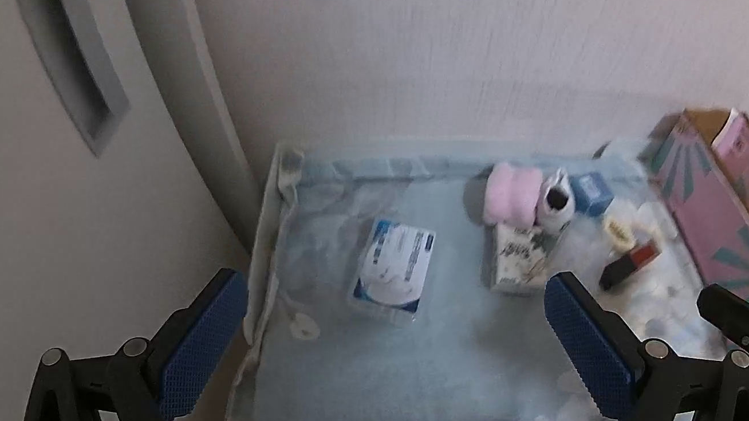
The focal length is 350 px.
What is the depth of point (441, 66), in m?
0.301
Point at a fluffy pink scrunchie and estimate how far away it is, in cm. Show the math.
Pixel: (513, 191)
Opposite edges: (485, 191), (537, 201)
Size in the image = sqrt((537 - 485)^2 + (201 - 191)^2) = 53 px
True size: about 5.1 cm
Depth = focal length * true size / size in the image = 350 * 5.1 / 53 = 33.7 cm
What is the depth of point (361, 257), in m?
0.309
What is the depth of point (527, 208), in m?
0.315
